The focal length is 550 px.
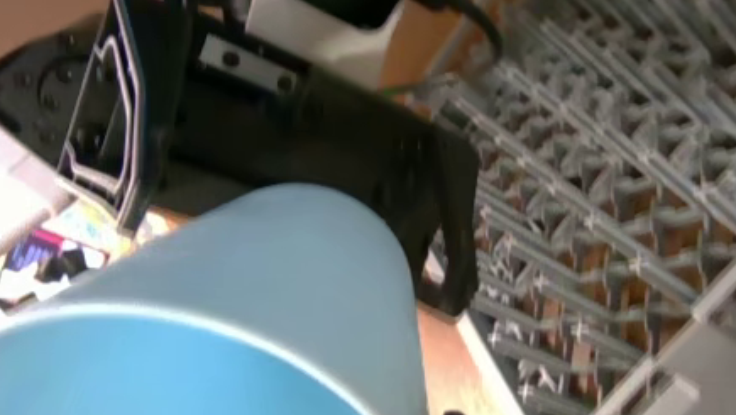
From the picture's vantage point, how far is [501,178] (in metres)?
0.584

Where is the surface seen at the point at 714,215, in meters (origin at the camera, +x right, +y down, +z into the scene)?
(0.236, 0.005, 0.350)

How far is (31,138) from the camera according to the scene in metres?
0.252

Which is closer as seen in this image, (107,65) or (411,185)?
(107,65)

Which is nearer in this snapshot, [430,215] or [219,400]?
[219,400]

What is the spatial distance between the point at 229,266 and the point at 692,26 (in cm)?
47.1

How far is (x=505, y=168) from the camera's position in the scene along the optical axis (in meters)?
0.587

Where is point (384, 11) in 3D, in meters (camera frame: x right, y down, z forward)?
(0.007, -0.069, 0.197)

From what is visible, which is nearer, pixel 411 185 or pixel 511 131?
pixel 411 185

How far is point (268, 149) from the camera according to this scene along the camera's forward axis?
18.6cm

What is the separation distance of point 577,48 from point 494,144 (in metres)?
0.131

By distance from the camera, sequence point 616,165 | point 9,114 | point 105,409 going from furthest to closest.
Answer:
point 616,165 > point 9,114 > point 105,409

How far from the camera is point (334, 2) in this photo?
0.633 ft

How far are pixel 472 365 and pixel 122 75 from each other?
0.444 meters

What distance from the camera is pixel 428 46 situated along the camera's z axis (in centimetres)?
79.8

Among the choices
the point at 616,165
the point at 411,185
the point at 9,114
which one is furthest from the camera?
the point at 616,165

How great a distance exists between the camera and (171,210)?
0.570 ft

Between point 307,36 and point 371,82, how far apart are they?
2.8 centimetres

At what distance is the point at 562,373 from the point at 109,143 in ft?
1.173

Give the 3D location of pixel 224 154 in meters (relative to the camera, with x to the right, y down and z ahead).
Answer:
(-0.044, -0.016, 0.179)

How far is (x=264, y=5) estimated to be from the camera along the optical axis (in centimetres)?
19.2

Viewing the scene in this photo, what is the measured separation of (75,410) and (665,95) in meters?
0.468

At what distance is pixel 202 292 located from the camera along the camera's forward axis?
0.235 ft
